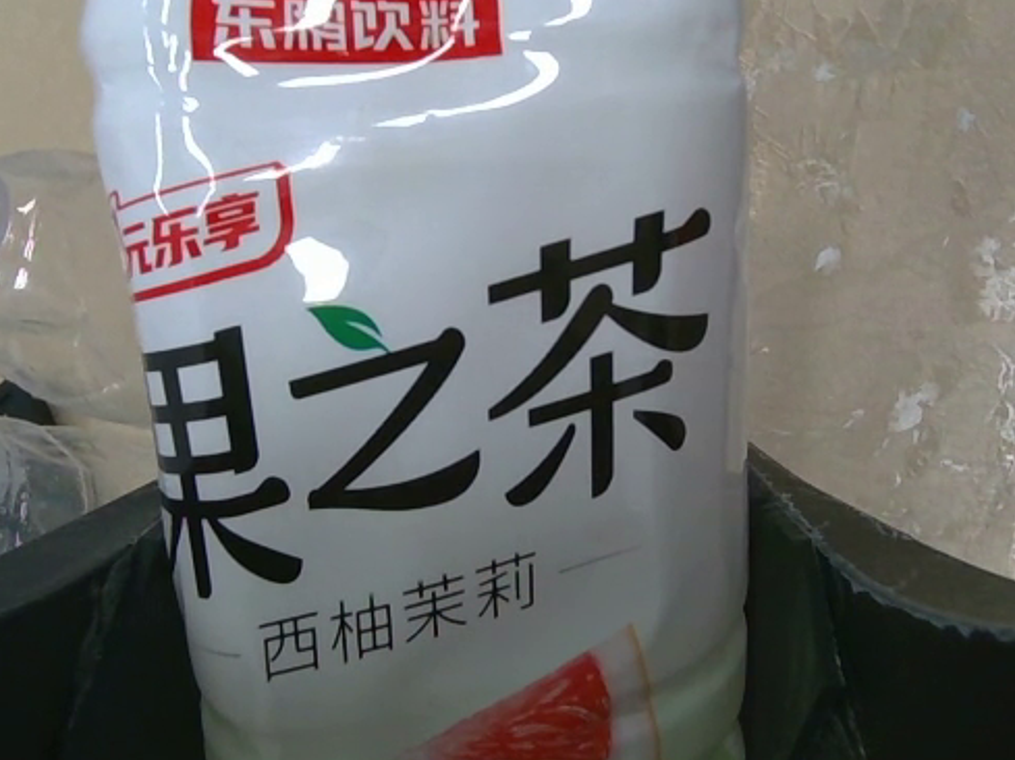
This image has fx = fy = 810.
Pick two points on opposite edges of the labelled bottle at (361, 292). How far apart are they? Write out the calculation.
Physical span: about 5.8 cm
Opposite edges: (133, 292), (739, 292)
Span in pixels = 739 - 133 = 606 px
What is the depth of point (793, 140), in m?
0.308
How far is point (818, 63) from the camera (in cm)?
31.3
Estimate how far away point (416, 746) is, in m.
0.084
